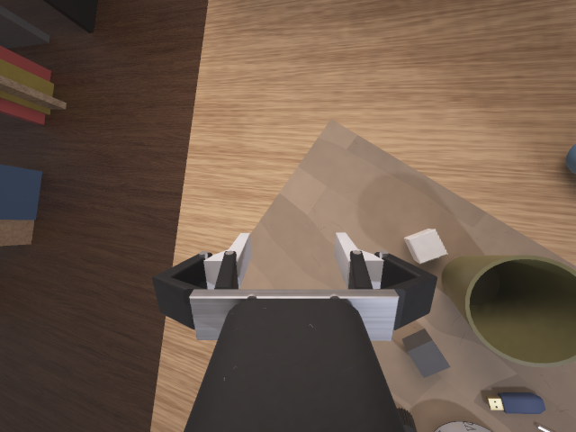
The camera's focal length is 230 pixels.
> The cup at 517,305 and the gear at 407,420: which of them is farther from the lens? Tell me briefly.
The gear.
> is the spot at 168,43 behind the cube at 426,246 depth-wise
yes
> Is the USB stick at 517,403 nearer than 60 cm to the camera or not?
yes
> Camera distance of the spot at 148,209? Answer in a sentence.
It's roughly 147.4 cm from the lens.
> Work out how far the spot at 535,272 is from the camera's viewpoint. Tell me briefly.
19.9 cm, roughly.
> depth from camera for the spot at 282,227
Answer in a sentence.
The depth is 33.1 cm.
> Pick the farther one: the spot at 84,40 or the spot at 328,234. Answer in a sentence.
The spot at 84,40 is the more distant one.
